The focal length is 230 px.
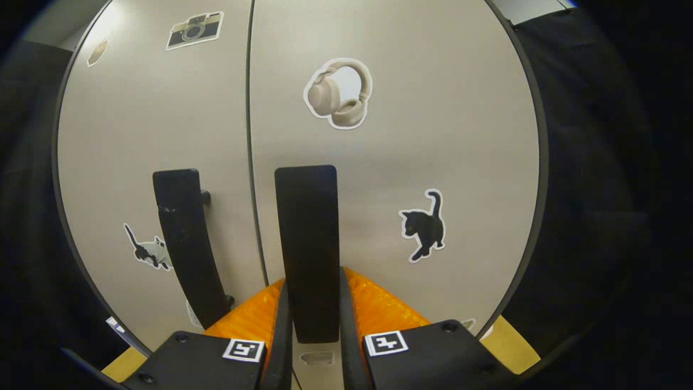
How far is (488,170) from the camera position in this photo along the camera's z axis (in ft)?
0.557

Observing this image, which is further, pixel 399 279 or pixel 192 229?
pixel 399 279

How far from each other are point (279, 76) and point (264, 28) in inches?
2.25

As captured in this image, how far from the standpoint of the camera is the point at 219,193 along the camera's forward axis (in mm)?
151

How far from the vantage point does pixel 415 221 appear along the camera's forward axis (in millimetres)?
169

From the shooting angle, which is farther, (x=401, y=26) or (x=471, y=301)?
(x=471, y=301)

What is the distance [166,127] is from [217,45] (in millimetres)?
91

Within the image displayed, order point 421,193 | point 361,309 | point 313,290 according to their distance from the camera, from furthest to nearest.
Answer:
point 421,193 → point 313,290 → point 361,309

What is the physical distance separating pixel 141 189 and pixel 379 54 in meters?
0.242

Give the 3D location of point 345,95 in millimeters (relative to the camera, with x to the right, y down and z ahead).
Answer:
(1, -78, 146)

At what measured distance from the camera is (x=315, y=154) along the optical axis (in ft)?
0.499

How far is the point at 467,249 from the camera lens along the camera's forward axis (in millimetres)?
184

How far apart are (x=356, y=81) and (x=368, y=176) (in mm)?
78

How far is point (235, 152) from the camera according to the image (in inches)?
5.82

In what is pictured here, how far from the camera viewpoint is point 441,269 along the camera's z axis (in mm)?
186

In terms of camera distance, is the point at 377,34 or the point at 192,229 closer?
the point at 192,229

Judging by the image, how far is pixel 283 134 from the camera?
0.148 m

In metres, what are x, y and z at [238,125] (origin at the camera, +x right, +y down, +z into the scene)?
(-0.077, -0.057, 0.145)

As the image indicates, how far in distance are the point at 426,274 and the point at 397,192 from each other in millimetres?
92

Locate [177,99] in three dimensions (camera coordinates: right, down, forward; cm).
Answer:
(-13.6, -8.8, 13.3)

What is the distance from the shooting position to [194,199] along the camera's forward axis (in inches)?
4.16

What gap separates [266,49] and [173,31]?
116 millimetres

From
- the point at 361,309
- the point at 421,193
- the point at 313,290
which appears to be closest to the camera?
the point at 361,309
